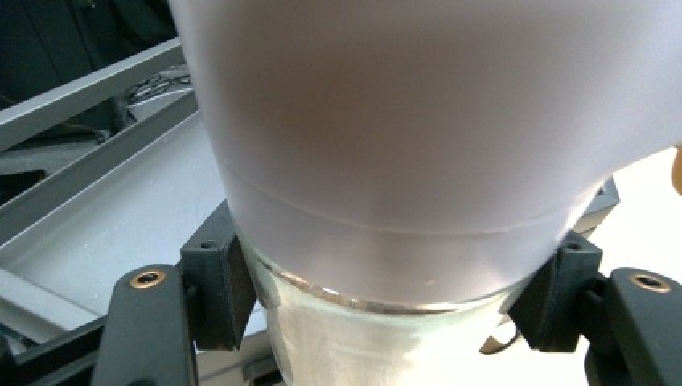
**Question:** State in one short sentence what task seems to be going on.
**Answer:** A gripper seems to be grasping a large rounded object to pick it up or move it.

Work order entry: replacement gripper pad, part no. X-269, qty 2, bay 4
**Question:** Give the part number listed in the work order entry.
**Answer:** Part no. X-269

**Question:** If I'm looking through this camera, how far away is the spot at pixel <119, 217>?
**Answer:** I'd say 213 millimetres.

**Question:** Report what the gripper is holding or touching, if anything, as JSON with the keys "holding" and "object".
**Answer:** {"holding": true, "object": "rounded container-like object with a smooth whitish upper part and a shiny metallic lower part"}

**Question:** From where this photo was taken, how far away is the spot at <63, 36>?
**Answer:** 1162 millimetres.

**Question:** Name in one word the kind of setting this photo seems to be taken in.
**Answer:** Workshop

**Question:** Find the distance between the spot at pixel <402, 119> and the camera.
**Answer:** The camera is 38 millimetres from the spot at pixel <402, 119>.

